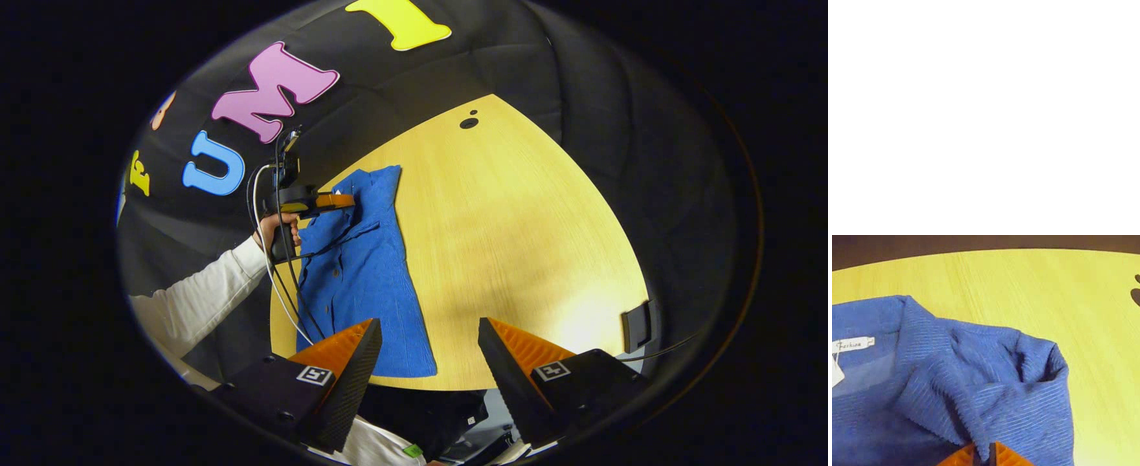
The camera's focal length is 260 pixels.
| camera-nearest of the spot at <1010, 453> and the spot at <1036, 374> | The spot at <1010, 453>. |
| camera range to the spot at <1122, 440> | 24 centimetres. |
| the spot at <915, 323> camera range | 24 centimetres. |
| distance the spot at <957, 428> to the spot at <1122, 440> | 20 centimetres. |
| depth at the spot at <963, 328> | 25 centimetres. |
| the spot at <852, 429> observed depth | 19 centimetres. |
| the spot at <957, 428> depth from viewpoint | 17 centimetres. |
